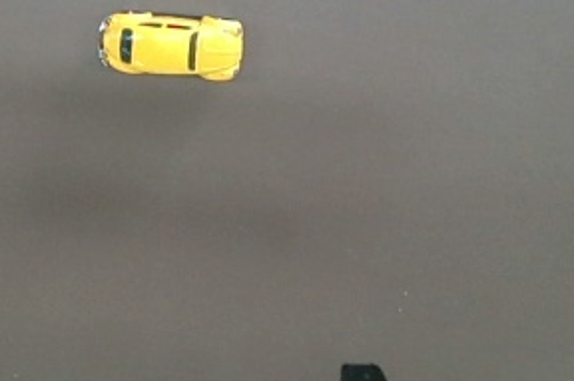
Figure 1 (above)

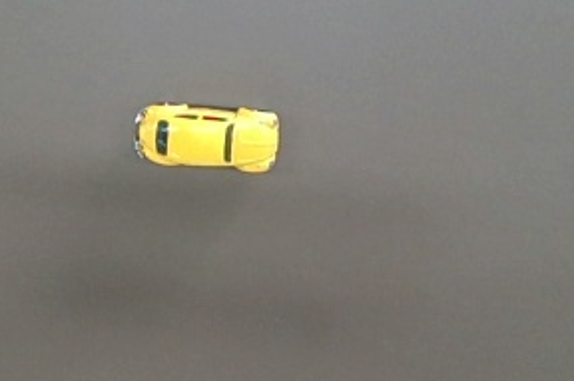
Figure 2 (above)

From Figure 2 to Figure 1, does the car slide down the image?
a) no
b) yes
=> a)
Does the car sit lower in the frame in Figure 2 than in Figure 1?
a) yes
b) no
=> a)
